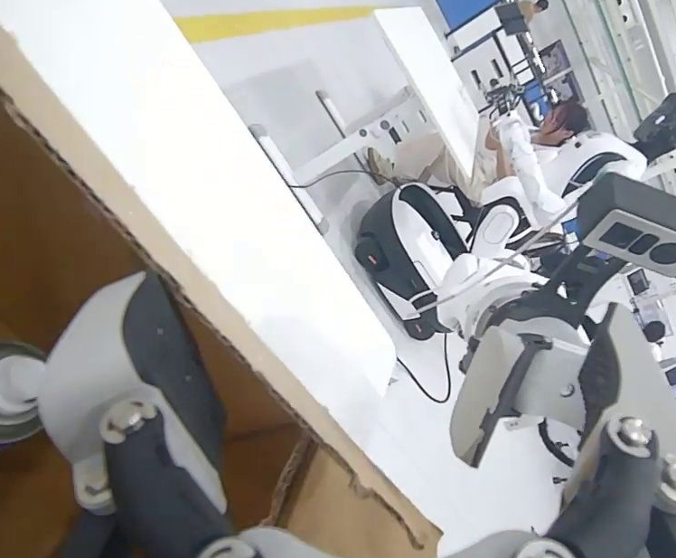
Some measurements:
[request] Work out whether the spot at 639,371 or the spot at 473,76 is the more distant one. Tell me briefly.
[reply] It's the spot at 473,76.
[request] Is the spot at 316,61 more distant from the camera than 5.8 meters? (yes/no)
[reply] No.
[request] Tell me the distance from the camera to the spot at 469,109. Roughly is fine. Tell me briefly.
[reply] The spot at 469,109 sits about 2.0 meters away.
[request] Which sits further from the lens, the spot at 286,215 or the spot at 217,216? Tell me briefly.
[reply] My answer is the spot at 286,215.
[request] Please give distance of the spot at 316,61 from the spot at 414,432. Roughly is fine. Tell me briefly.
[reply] It's about 2.1 meters.
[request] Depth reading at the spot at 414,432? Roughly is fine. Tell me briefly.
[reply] Approximately 1.9 meters.
